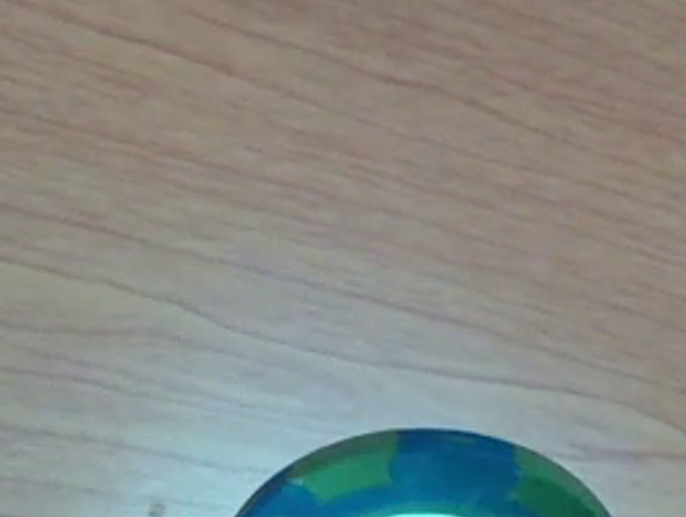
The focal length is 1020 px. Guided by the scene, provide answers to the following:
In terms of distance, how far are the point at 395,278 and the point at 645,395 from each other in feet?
0.193

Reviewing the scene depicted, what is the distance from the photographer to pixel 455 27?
0.162 m

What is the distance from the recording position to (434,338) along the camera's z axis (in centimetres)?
18.1

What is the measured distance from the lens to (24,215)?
15.8 cm

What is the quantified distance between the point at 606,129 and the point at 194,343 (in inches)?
3.11

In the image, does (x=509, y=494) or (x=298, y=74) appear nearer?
(x=509, y=494)

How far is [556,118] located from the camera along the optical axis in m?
0.172

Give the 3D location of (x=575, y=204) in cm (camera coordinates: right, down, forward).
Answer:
(4.1, -0.9, 17.8)

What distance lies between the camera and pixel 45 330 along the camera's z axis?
165mm

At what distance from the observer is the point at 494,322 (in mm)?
183

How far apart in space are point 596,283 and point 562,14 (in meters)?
0.050

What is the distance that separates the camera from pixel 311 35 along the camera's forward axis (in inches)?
6.22

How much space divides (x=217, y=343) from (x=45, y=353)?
27 millimetres

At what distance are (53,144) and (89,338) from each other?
32mm

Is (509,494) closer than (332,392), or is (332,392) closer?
(509,494)

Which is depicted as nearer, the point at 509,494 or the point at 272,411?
the point at 509,494

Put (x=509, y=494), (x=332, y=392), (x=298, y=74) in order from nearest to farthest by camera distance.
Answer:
(x=509, y=494), (x=298, y=74), (x=332, y=392)

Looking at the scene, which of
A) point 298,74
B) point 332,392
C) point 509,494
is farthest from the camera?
point 332,392

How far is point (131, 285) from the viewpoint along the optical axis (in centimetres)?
16.6

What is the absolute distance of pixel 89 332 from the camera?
16.7cm

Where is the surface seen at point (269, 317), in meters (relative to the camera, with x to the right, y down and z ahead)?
(-0.012, 0.010, 0.173)

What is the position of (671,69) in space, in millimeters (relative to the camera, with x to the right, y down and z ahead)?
(57, -33, 173)

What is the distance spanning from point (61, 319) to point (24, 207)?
0.019 m
